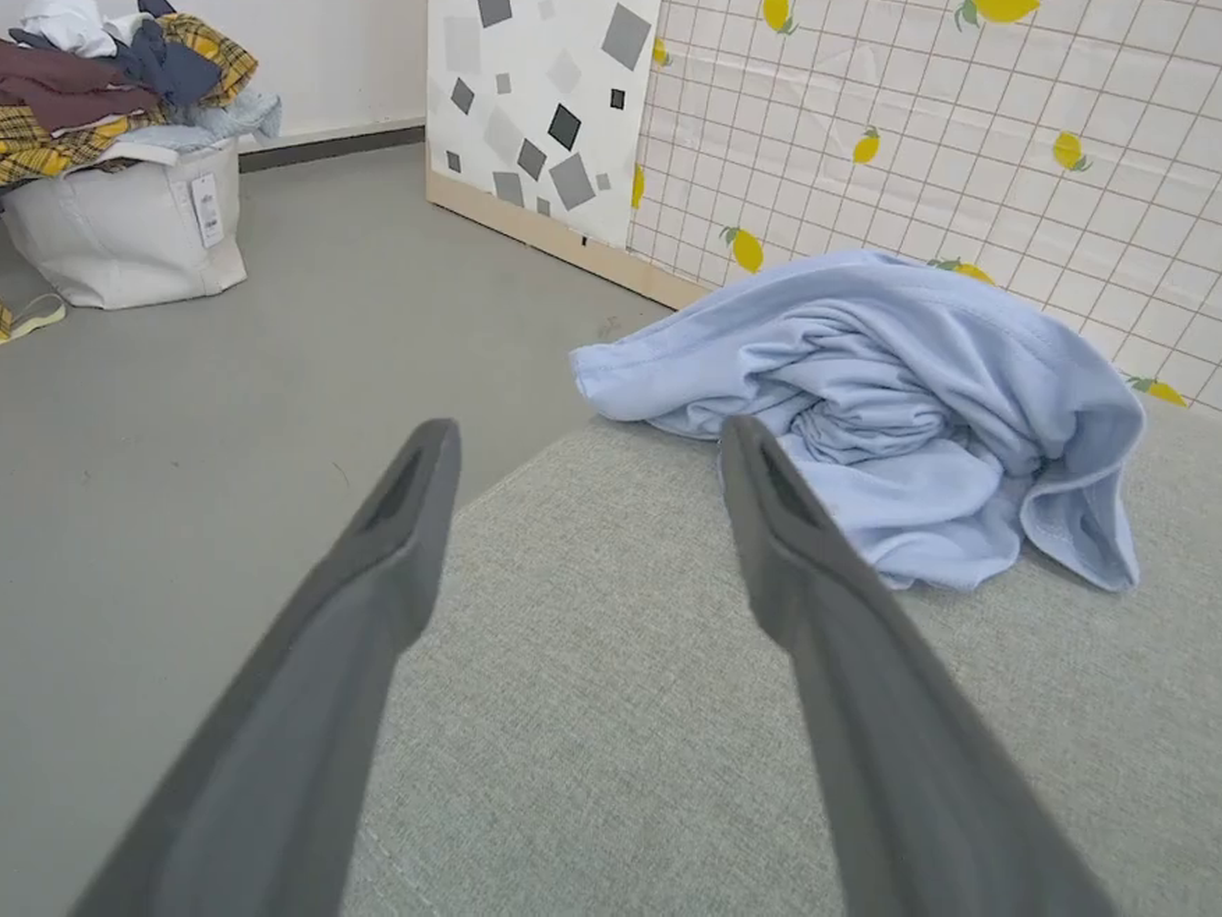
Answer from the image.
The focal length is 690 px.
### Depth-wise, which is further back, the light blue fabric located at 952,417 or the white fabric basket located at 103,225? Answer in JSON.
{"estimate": "white fabric basket"}

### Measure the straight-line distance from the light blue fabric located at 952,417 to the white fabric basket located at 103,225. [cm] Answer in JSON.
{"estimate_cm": 117.2}

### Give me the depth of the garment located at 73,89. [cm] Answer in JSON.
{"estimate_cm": 92.0}

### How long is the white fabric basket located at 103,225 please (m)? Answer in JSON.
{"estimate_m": 0.337}

